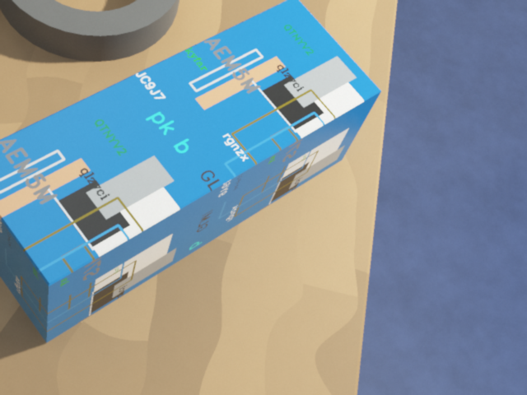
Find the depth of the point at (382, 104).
55.9 cm
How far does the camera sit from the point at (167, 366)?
44.7 cm
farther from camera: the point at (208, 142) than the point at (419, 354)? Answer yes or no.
no
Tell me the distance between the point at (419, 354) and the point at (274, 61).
114.6 cm
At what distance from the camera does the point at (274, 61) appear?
46.3 cm
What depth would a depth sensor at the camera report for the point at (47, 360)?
43.5 cm
